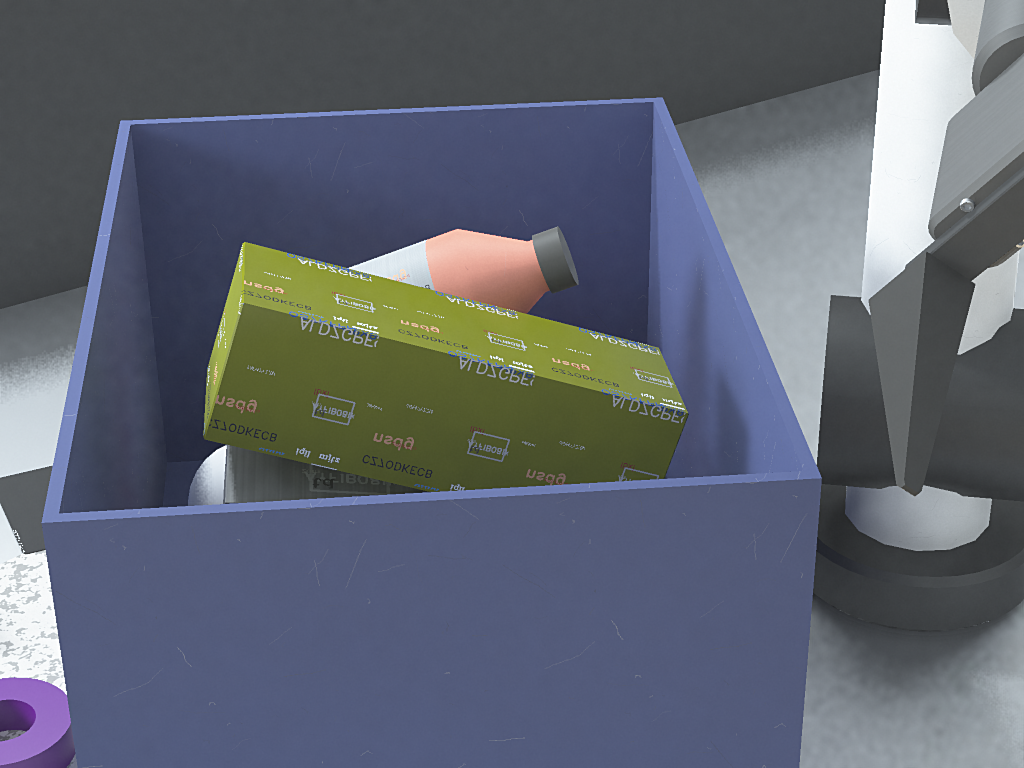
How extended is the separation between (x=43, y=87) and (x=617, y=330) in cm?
43.3

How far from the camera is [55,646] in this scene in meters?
1.069

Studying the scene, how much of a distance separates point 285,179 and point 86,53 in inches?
11.46

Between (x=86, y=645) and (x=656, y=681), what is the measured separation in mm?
230

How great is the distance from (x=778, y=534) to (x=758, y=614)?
3.9 centimetres

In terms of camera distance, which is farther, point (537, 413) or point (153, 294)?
point (153, 294)

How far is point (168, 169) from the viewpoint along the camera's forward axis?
1.131m

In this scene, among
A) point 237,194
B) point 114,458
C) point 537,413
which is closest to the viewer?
point 537,413

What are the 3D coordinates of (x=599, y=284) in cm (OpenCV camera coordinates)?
(5.1, -5.8, 119.0)

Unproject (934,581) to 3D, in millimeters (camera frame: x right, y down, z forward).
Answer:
(218, 102, 1057)

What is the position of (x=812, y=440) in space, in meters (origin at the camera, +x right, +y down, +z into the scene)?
(0.183, 0.034, 1.244)

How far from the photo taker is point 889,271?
103.5 centimetres

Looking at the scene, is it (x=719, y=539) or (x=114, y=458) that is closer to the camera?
(x=719, y=539)

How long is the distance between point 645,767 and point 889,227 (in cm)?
32.4

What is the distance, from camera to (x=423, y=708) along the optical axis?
2.737 feet

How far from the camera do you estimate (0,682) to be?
3.322ft

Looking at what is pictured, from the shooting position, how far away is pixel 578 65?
159.6 cm

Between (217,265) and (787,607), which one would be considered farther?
(217,265)

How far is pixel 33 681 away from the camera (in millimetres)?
1013

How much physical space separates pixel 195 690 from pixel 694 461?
340 mm

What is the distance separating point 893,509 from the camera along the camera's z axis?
107.2 cm

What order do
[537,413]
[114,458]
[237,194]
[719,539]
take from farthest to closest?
[237,194] → [114,458] → [537,413] → [719,539]

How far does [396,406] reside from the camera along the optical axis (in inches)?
34.73
